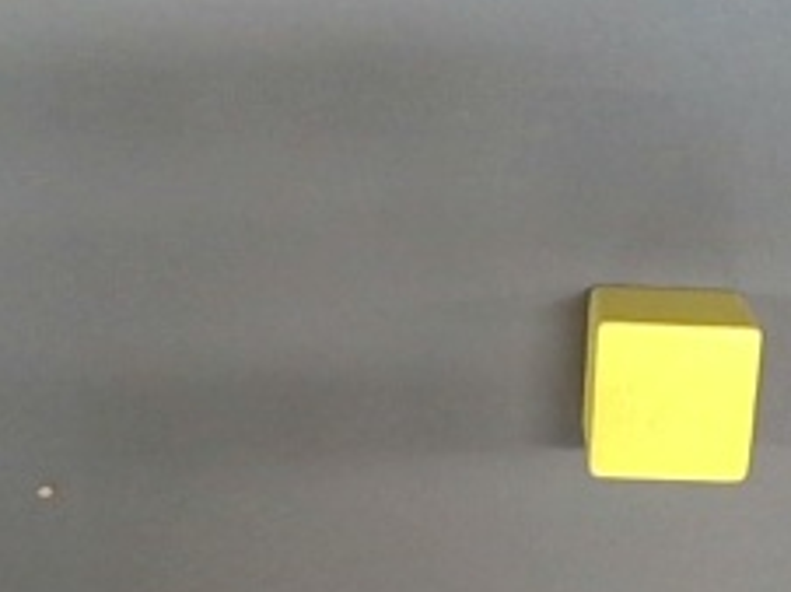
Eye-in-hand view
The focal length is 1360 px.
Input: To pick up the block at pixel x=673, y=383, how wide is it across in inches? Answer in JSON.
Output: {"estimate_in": 2.1}
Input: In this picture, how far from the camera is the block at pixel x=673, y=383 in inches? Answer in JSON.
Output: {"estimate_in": 16.4}
